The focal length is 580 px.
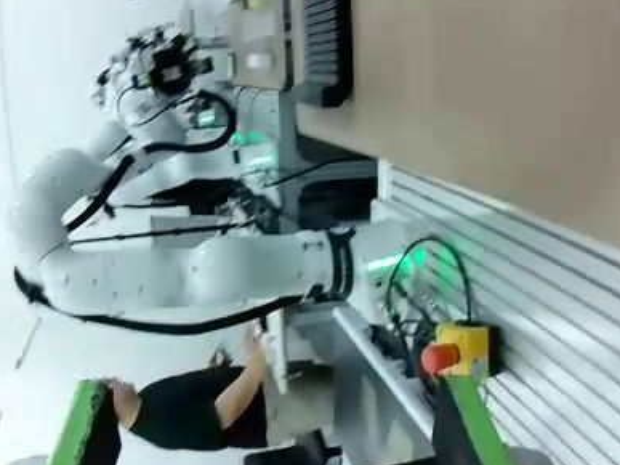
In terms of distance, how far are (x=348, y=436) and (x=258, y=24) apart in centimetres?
138.7

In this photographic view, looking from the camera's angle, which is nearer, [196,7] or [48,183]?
[48,183]

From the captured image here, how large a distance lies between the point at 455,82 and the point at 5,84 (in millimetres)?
4943

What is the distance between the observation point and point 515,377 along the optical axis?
0.749 m

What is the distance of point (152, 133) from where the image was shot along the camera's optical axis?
3.734 ft

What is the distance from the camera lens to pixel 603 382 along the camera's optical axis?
574mm

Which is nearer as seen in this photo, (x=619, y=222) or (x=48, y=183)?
(x=619, y=222)

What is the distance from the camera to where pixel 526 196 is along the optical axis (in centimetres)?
45.9

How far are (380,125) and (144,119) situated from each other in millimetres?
550

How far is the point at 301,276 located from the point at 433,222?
0.242 m

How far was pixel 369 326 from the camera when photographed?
1171mm

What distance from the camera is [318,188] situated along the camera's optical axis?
2.406m

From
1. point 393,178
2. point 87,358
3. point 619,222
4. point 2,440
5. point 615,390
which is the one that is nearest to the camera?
point 619,222

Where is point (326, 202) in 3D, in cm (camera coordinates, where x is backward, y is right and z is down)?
(-244.6, 6.9, -12.6)

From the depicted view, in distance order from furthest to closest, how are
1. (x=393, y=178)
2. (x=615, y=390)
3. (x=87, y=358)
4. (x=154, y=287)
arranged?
(x=87, y=358), (x=393, y=178), (x=154, y=287), (x=615, y=390)

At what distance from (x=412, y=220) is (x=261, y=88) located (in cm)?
138.2

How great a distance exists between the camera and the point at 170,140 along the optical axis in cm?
117.0

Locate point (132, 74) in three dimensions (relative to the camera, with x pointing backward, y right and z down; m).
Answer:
(-1.026, -0.334, -0.301)

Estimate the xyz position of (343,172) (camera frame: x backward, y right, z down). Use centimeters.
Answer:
(-213.5, 12.7, -22.3)

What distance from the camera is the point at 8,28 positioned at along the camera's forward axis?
169.19 inches

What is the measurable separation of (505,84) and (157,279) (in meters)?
0.659

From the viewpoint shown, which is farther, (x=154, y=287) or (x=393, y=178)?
(x=393, y=178)

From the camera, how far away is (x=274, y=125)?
2.070 m
